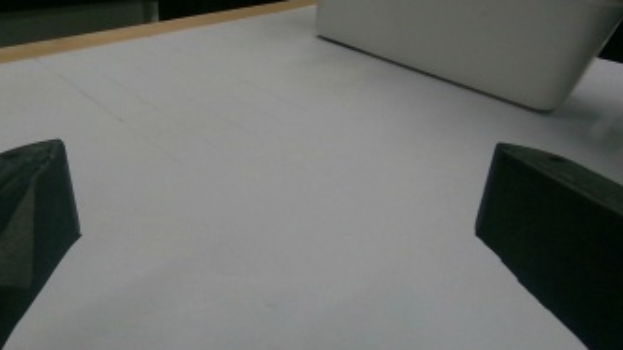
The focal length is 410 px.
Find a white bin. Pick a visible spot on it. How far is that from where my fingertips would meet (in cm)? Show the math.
Where the fingertips would meet: pixel (275, 163), depth ≈ 10.8 cm
White bin: pixel (467, 34), depth ≈ 35.9 cm
Forward = object depth − fingertip depth = 35.9 − 10.8 = 25.1 cm
Right of the fingertips ≈ 18.2 cm
Down from the fingertips ≈ -12.6 cm
Distance = √(forward² + right² + down²) = √(25.1² + 18.2² + (-12.6)²) = 33.5 cm
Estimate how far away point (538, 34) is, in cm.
32.4
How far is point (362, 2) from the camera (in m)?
0.41
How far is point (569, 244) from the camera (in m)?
0.07
